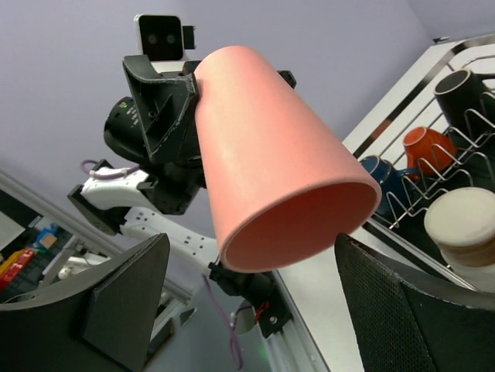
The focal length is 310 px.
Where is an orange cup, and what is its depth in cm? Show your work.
Position in the image: (423, 142)
Endpoints: (420, 170), (436, 131)
Size in pixels = √((436 − 420)² + (170 − 131)²) = 42 px
Real size ≈ 5.7 cm
Depth = focal length × real size ÷ size in pixels = 310 × 5.7 ÷ 42 = 42.1 cm
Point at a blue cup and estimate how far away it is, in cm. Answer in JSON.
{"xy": [382, 170], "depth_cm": 41.5}
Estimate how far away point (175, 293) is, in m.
0.941
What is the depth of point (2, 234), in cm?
365.2
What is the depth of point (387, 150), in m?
0.655
